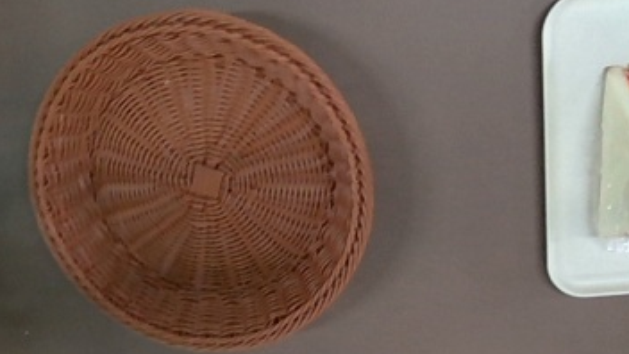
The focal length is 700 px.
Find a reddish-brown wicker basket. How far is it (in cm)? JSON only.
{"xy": [202, 172], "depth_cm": 61.3}
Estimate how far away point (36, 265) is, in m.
0.68
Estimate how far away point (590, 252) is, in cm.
62.1
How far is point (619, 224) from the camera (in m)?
0.61
